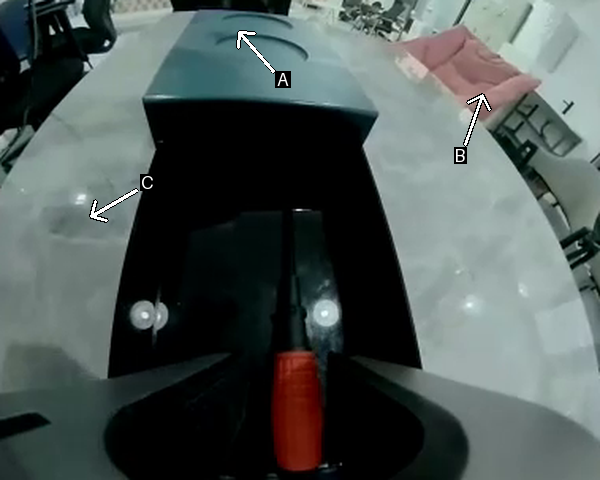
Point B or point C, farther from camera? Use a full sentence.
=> In terms of distance to the camera, between point B and point C the larger belongs to point B.
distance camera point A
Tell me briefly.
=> Point A lies at roughly 188 mm from the camera.
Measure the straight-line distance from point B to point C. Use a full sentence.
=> Measured in 3D, the distance from point B to point C is 1316 mm.
